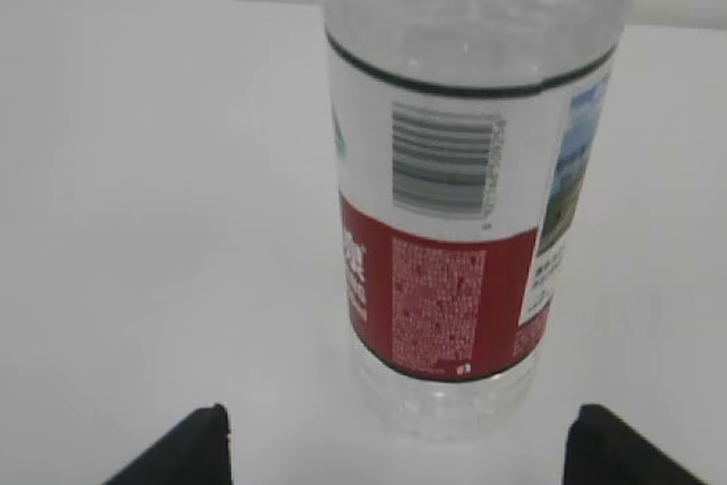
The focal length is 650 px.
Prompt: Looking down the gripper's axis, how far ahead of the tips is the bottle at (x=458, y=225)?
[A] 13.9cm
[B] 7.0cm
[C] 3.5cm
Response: [C]

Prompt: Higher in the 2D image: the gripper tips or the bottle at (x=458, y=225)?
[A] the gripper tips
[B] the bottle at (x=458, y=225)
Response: [B]

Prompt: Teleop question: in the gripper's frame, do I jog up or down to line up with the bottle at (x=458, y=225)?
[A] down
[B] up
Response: [B]

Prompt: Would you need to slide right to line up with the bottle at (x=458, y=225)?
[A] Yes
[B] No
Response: [A]

